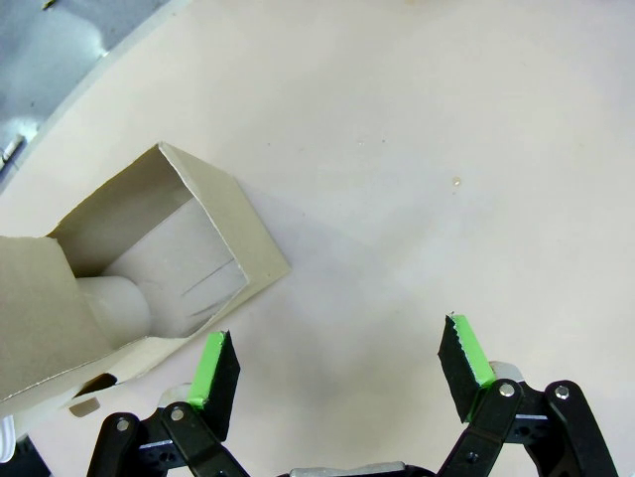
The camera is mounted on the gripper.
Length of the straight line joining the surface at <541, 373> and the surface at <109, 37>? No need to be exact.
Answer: approximately 1991 millimetres
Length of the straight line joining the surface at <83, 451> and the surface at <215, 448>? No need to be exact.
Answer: approximately 321 millimetres
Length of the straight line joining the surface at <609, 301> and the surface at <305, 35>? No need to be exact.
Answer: approximately 316 millimetres
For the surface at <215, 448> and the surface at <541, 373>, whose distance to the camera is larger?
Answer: the surface at <541, 373>
